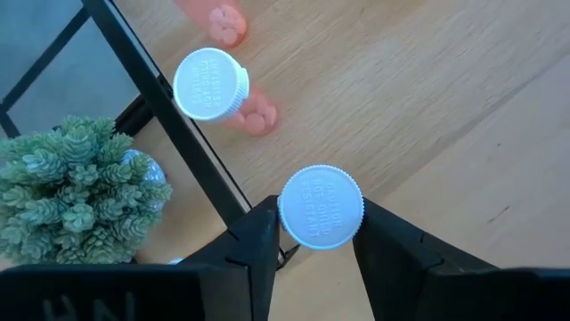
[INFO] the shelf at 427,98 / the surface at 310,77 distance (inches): 7
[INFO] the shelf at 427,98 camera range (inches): 11
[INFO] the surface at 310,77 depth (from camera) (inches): 6
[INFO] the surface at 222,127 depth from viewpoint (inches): 7
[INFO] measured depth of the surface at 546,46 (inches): 10
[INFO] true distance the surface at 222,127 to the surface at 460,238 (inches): 9
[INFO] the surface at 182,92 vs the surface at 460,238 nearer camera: surface at 182,92
